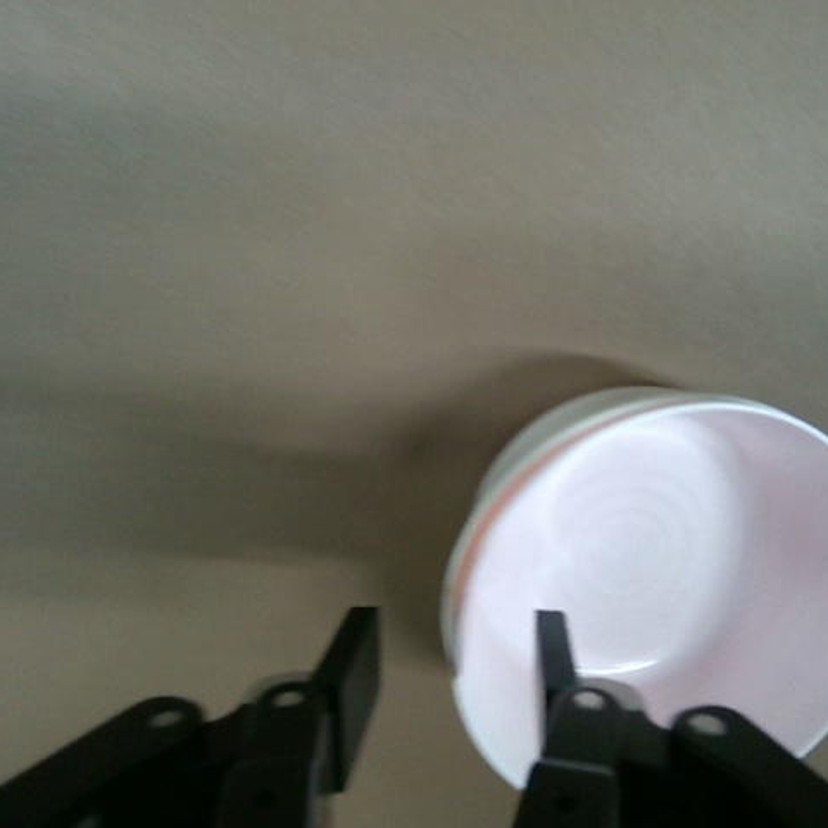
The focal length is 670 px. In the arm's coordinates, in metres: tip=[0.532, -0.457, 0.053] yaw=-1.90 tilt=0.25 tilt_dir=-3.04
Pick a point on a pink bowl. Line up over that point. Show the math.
Pink bowl: pixel (683, 570)
Going straight down, the gripper lands at: (454, 662)
Gap right in the image ≈ 0.072 m
Gap up in the image ≈ 0.001 m
Image right, in the arm's axes = (cos(yaw), sin(yaw)) = (cos(-1.90), sin(-1.90)) = (-0.323, -0.946)
Image up, in the arm's axes = (-sin(yaw), cos(yaw)) = (0.946, -0.323)
Move = gap right · image right + gap up · image up = 0.072 · (-0.323, -0.946) + 0.001 · (0.946, -0.323) = (-0.022, -0.068) m
Target = tip + move = (0.532, -0.457) + (-0.022, -0.068) = (0.510, -0.525) m
Length of the move = √((-0.022)² + (-0.068)²) = 0.071 m
Lined up before the move (within 0.02 m)? 0.071 ≥ 0.02, so no
